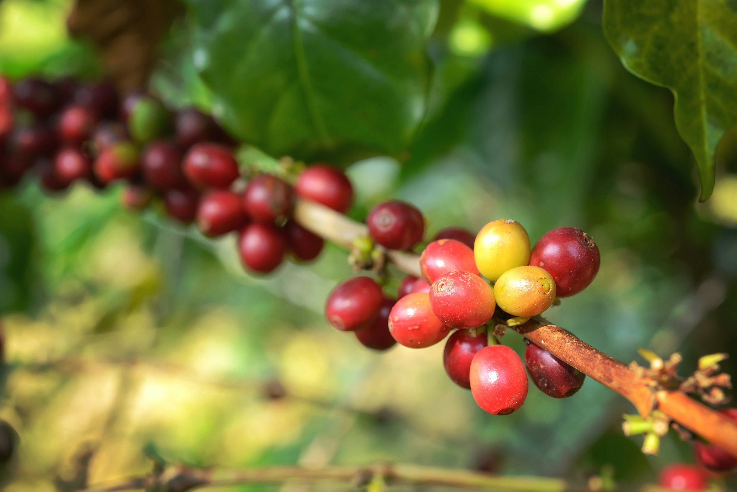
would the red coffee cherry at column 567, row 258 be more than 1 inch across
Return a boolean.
false

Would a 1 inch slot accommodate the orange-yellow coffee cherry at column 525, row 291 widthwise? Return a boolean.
true

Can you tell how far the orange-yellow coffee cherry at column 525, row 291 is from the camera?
approx. 6.0 inches

